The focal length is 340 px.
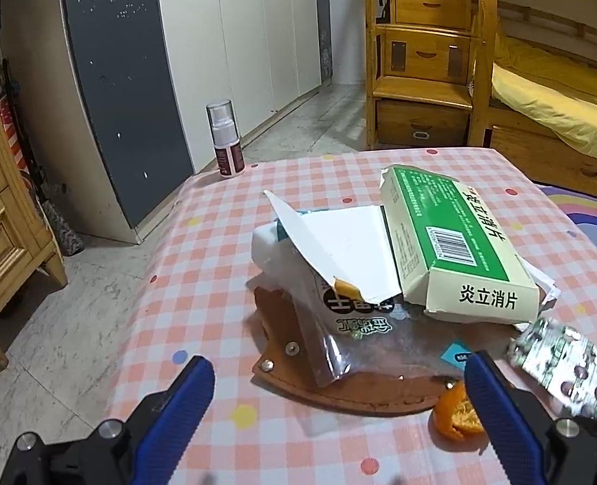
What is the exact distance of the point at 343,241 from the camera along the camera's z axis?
0.705 feet

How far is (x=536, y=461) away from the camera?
49mm

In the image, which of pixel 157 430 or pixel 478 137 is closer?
pixel 157 430

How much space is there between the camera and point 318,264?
0.541ft

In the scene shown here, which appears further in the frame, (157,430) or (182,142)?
(182,142)

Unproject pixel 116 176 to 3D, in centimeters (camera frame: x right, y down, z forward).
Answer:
(-58.0, -21.7, 94.2)

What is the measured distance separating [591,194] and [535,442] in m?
1.55

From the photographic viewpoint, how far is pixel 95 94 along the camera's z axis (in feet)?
2.57

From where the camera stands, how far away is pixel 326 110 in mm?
1981

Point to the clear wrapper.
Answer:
[340,333]

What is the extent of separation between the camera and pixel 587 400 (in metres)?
0.13

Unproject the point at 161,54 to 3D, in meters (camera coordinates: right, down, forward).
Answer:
(-0.488, -0.650, 0.967)

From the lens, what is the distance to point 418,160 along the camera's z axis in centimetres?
40.2

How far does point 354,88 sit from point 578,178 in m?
1.80

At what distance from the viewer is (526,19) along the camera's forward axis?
163.0 cm

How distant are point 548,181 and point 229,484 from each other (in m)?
1.48

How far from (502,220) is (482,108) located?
1056 millimetres

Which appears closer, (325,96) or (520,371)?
(520,371)
